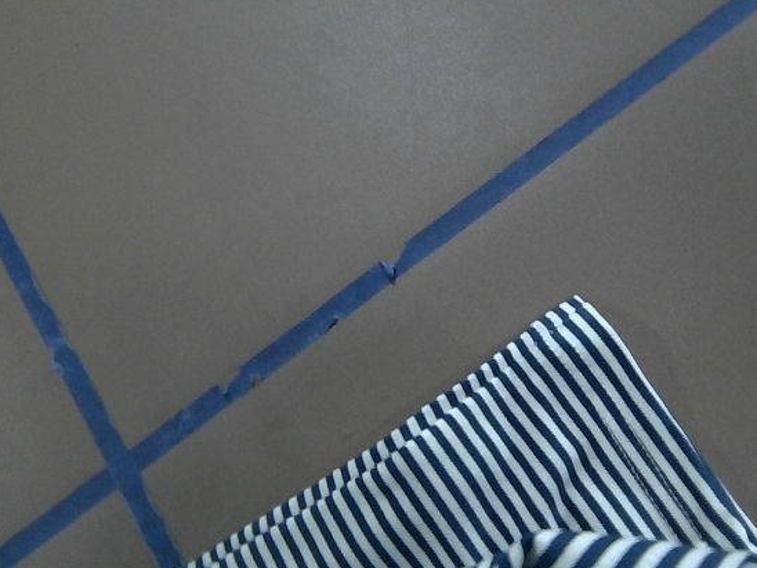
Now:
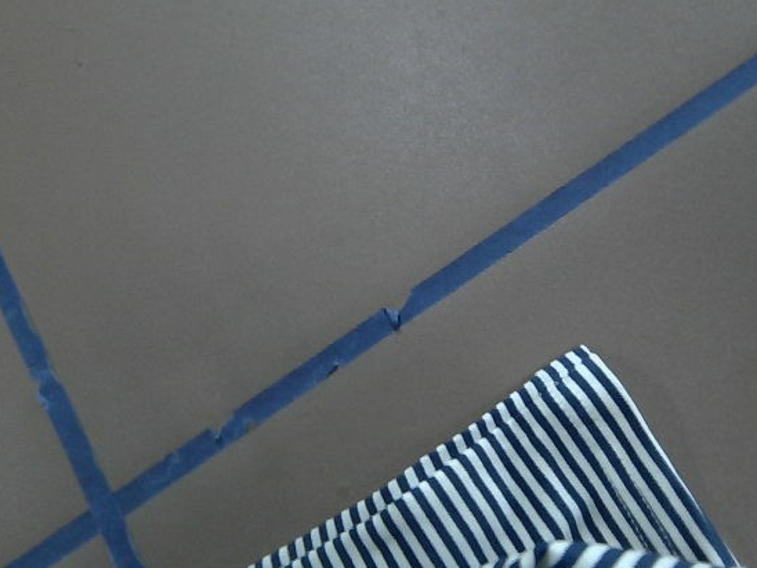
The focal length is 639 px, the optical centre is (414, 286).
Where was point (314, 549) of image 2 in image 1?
[322, 498]
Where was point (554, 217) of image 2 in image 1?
[541, 166]
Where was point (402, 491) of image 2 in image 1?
[405, 439]
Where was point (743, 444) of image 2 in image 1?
[731, 373]
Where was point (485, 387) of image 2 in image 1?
[480, 332]
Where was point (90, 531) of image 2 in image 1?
[108, 487]
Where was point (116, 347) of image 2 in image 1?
[125, 313]
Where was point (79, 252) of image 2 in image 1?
[84, 224]
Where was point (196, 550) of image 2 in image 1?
[210, 500]
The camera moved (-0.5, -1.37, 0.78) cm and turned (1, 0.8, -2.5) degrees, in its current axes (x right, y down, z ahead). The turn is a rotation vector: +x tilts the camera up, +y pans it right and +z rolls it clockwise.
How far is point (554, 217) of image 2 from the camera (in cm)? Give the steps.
Same point in image 1: (541, 166)
Lens distortion: small
Corrected for the turn = (541, 166) rotated by (-1, -0.8, 2.5) degrees = (536, 183)
Shift in y = 183 − 217 = -34 px
Pixels from centre = 183 − 286 = -103 px
Depth = (focal length × move down − pixels from centre × move ahead) / shift = (639 × (-1.37) − (-103) × 0.78) / (-34) = (-875.43 − (-80.34)) / (-34) = -795.09 / (-34) = 23.4 cm
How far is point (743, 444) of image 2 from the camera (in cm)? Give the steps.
Same point in image 1: (731, 373)
Lens distortion: small
Corrected for the turn = (731, 373) rotated by (-1, -0.8, 2.5) degrees = (716, 397)
Shift in y = 397 − 444 = -47 px
Pixels from centre = 397 − 286 = 111 px
Depth = (focal length × move down − pixels from centre × move ahead) / shift = (639 × (-1.37) − 111 × 0.78) / (-47) = (-875.43 − 86.58) / (-47) = -962.01 / (-47) = 20.5 cm
